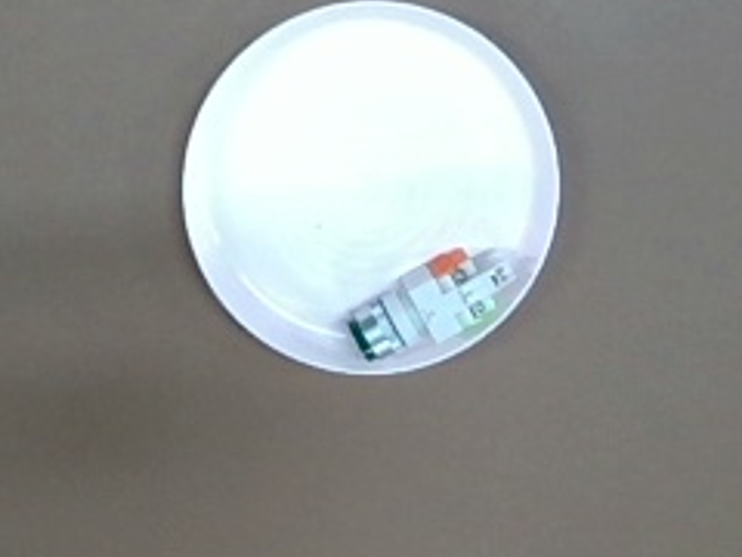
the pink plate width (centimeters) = 18.6
